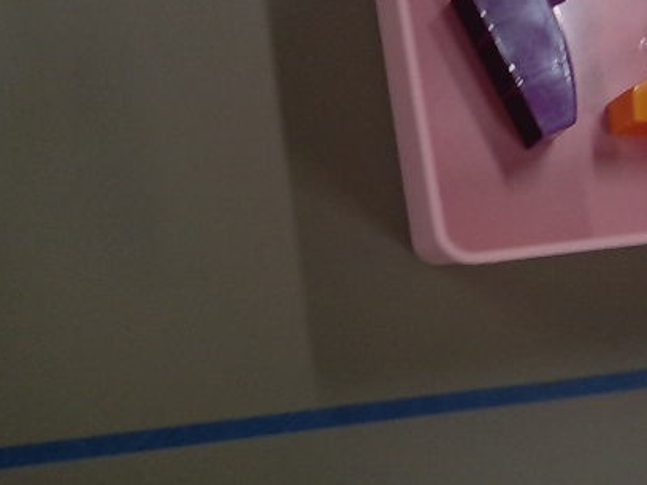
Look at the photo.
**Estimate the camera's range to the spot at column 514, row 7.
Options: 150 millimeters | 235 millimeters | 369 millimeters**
369 millimeters

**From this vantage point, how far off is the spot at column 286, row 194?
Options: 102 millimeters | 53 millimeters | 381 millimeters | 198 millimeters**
381 millimeters

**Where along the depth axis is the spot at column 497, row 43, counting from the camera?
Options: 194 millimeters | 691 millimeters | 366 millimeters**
366 millimeters

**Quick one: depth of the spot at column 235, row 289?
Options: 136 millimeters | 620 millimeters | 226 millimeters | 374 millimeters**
374 millimeters

